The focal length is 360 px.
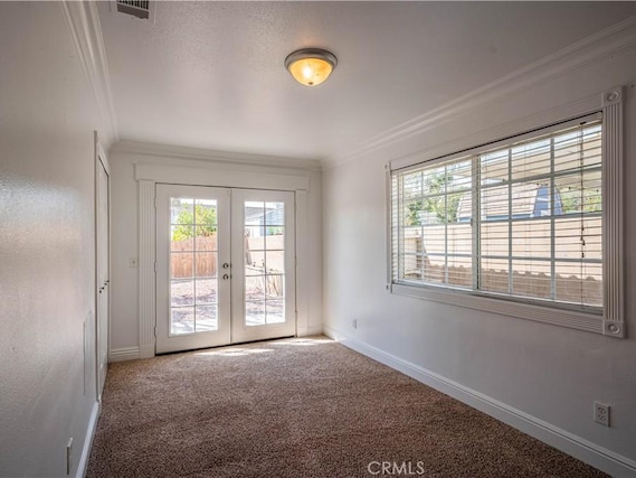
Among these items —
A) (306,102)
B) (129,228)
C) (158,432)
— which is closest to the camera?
(158,432)

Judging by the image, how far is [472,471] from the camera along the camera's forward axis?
209 centimetres

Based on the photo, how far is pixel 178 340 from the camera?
164 inches

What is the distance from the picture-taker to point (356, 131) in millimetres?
3651

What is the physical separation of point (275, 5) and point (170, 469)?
8.50ft

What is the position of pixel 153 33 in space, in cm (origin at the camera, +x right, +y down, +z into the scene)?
(-90, -112, 190)

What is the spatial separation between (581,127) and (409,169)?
1465 mm

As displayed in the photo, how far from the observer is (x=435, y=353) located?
10.6ft

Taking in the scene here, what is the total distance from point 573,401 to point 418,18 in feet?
7.90

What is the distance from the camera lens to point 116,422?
8.32ft

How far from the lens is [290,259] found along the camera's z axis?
4870 mm

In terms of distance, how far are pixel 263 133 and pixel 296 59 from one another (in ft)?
5.21

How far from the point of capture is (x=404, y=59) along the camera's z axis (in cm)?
225

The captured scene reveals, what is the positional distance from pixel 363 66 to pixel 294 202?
2.70 m

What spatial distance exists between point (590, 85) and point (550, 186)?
2.02 ft

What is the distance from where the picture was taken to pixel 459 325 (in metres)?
2.99

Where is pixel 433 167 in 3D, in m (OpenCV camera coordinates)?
(1.04, -0.65, 3.29)

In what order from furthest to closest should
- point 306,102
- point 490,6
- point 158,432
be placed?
point 306,102
point 158,432
point 490,6

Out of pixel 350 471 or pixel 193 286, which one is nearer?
pixel 350 471

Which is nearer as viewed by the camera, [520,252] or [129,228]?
[520,252]

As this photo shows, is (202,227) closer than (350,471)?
No

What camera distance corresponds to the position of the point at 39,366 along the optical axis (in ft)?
3.78

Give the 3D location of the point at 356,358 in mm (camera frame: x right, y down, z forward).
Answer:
(419, 1341, 4007)
